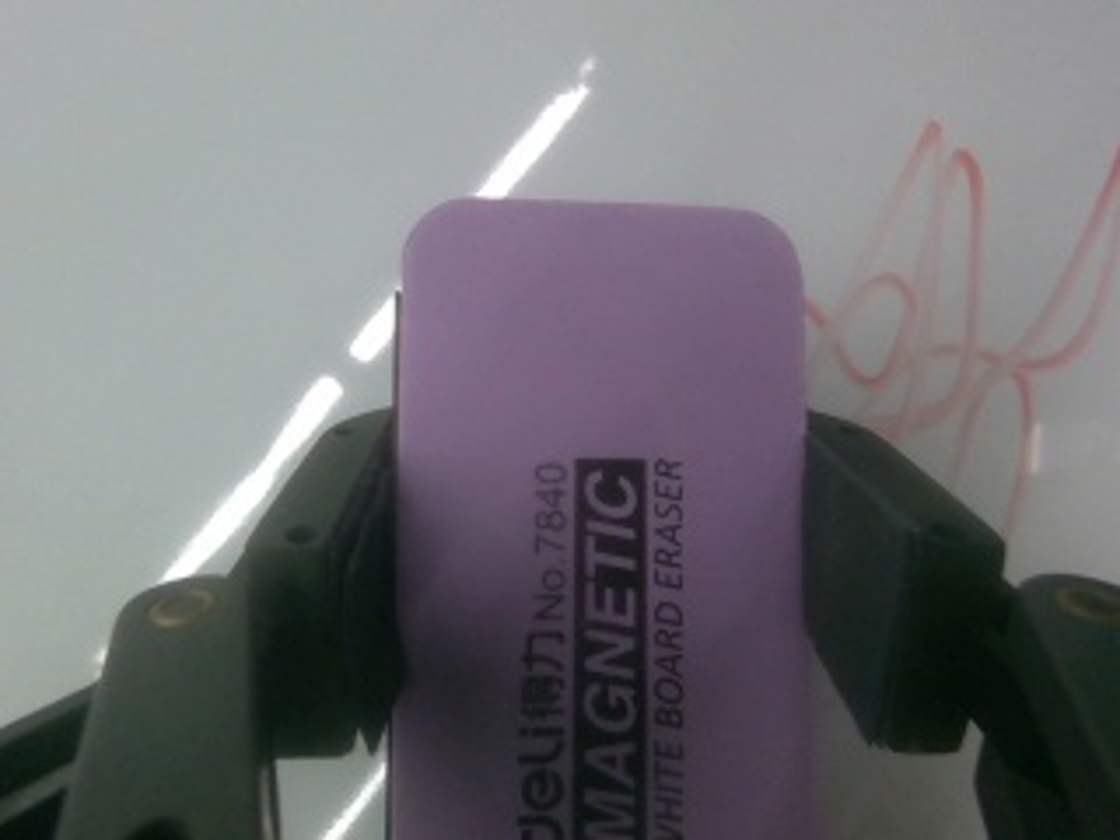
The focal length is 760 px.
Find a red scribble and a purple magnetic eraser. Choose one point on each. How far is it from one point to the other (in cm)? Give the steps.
Red scribble: at (901, 411), depth ≈ 12.1 cm
Purple magnetic eraser: at (603, 404), depth ≈ 8.3 cm
Offset in the image plane ≈ 5.2 cm
Depth offset = 12.1 − 8.3 = 3.8 cm
Total distance = √(offset in the image plane² + depth offset²) = √(5.2² + 3.8²) = 6.4 cm
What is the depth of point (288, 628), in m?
0.068
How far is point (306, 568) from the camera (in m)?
0.067
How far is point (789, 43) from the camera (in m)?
0.124
